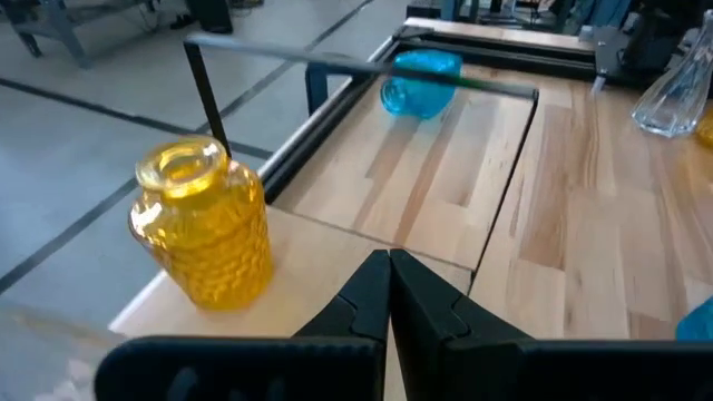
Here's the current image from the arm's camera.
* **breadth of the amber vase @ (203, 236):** 7.3 cm.
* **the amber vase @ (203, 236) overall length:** 10.8 cm.
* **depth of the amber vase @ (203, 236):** 18.8 cm.
